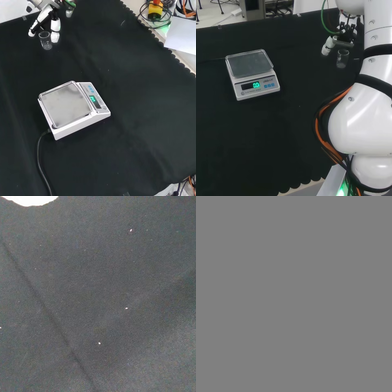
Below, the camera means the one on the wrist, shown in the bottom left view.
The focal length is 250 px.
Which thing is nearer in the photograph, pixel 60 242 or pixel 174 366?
pixel 174 366

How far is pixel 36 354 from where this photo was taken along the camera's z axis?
0.220 metres

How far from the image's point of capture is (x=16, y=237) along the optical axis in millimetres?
239

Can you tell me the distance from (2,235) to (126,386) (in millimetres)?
179

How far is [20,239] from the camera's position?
23.8 cm

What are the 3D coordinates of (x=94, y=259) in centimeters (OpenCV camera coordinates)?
(-0.4, -3.2, 23.0)

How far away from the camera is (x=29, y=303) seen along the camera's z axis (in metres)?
0.228

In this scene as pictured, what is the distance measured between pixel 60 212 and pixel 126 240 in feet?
0.224

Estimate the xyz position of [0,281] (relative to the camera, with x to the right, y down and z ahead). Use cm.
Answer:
(-9.1, -1.2, 23.3)

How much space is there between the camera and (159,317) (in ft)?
0.713

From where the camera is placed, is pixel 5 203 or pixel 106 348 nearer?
pixel 106 348

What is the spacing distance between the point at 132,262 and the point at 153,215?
49 mm

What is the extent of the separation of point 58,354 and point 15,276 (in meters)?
0.083

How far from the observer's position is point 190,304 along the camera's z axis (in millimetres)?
217

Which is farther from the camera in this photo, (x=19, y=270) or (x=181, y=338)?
(x=19, y=270)

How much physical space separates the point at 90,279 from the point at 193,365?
113mm

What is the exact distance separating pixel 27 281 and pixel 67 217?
72mm

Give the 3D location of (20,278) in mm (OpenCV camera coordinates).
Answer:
(-72, -14, 232)

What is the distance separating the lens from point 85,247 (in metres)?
0.232

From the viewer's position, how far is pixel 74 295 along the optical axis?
0.741 ft

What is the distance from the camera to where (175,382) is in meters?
0.208
